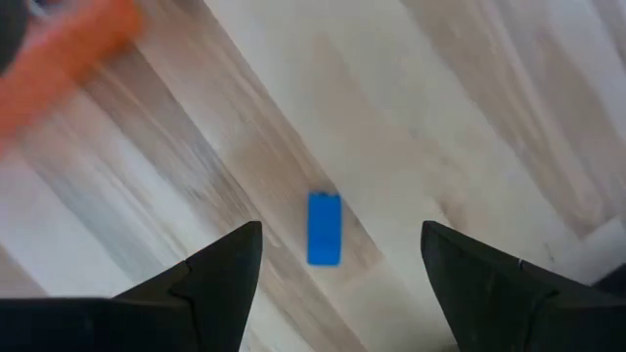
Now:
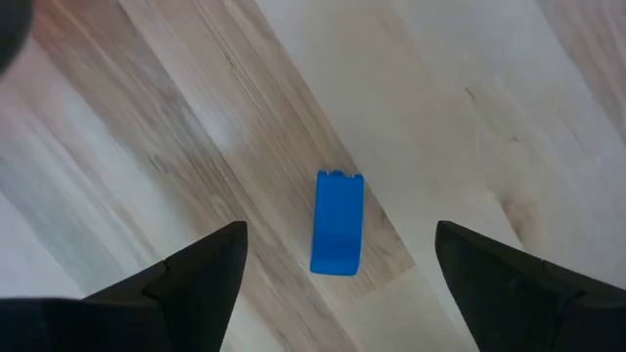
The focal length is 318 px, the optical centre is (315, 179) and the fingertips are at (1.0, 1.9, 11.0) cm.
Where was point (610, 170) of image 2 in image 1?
[515, 181]
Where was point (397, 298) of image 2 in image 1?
[373, 284]
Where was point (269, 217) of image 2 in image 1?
[274, 227]
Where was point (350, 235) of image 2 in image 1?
[333, 237]
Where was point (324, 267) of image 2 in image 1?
[316, 261]
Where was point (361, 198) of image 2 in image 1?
[340, 211]
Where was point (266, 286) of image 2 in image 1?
[274, 277]
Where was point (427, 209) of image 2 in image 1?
[389, 212]
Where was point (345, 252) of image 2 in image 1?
[331, 250]
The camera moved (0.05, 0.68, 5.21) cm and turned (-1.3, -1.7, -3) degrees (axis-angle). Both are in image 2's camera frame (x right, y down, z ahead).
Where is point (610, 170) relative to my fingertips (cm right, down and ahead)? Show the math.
Match in image 1: (515, 181)
Lens distortion: small
With the camera's turn undone = (515, 181) rotated by (1.3, 1.7, 3) degrees = (528, 185)
Parallax in x = 528 - 610 = -82 px
Pixels from centre = 528 - 315 = 213 px
Depth = (focal length * move right - pixels from centre * move ahead) / parallax = (318 * 0.05 - 213 * 5.21) / (-82) = (15.9 - 1109.73) / (-82) = -1093.83 / (-82) = 13.3 cm
Right of the camera: about 12.5 cm
Down from the camera: about -0.4 cm
Offset = (right, down, depth) - fingertips = (12.5, -0.4, 13.3) - (1.0, 1.9, 11.0) = (11.5, -2.3, 2.3) cm
Between the fingers? no
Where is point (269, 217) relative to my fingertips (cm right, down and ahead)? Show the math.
Match in image 1: (274, 227)
Lens distortion: small, but there's too little parallax to triangulate reliably
Depth by eye: about 13.4 cm
Right of the camera = (x - centre x) * depth / focal length = (269 - 315) * 13.4 / 318 = -1.9 cm
Down from the camera = (y - centre y) * depth / focal length = (217 - 179) * 13.4 / 318 = 1.6 cm
Offset = (right, down, depth) - fingertips = (-1.9, 1.6, 13.4) - (1.0, 1.9, 11.0) = (-2.9, -0.3, 2.4) cm
Between the fingers? no
